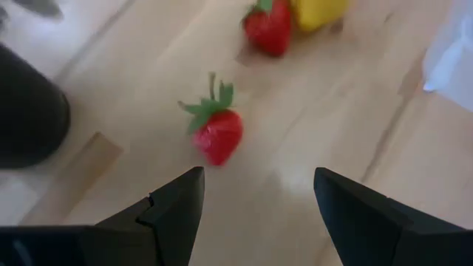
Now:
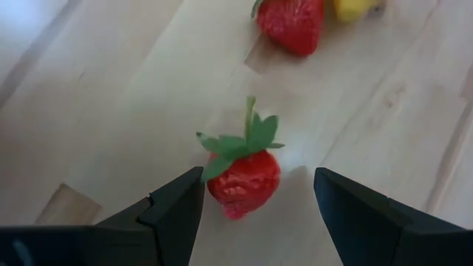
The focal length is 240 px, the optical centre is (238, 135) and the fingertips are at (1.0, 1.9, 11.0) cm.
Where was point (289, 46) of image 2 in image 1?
[265, 47]
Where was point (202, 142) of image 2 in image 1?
[185, 108]
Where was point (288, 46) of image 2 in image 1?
[265, 47]
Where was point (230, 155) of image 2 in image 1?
[206, 114]
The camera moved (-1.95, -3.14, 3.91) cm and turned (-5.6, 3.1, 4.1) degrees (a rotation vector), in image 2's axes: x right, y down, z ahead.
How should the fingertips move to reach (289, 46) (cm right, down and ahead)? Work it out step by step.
Match in image 1: (265, 47)
Lens distortion: small
Corrected for the turn = (265, 47) rotated by (5.6, -3.1, -4.1) degrees = (245, 18)
Shift in x = 245 - 289 = -44 px
Pixels from centre = 245 - 238 = 7 px
Depth = (focal length * move right - pixels from centre * move ahead) / shift = (240 * (-1.95) - 7 * 3.91) / (-44) = (-468 - 27.37) / (-44) = -495.37 / (-44) = 11.3 cm
Right of the camera = (x - centre x) * depth / focal length = (289 - 238) * 11.3 / 240 = 2.4 cm
Down from the camera = (y - centre y) * depth / focal length = (46 - 135) * 11.3 / 240 = -4.2 cm
Offset = (right, down, depth) - fingertips = (2.4, -4.2, 11.3) - (1.0, 1.9, 11.0) = (1.4, -6.1, 0.3) cm
Is that point where the fingertips would close? no
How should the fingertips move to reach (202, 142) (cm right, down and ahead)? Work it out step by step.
Match in image 1: (185, 108)
Lens distortion: small
Corrected for the turn = (185, 108) rotated by (5.6, -3.1, -4.1) degrees = (168, 88)
Shift in y = 88 - 142 = -54 px
Pixels from centre = 88 - 135 = -47 px
Depth = (focal length * move down - pixels from centre * move ahead) / shift = (240 * (-3.14) - (-47) * 3.91) / (-54) = (-753.6 - (-183.77)) / (-54) = -569.83 / (-54) = 10.6 cm
Right of the camera = (x - centre x) * depth / focal length = (202 - 238) * 10.6 / 240 = -1.6 cm
Down from the camera = (y - centre y) * depth / focal length = (142 - 135) * 10.6 / 240 = 0.3 cm
Offset = (right, down, depth) - fingertips = (-1.6, 0.3, 10.6) - (1.0, 1.9, 11.0) = (-2.6, -1.6, -0.4) cm
Is that point where the fingertips would close? maybe
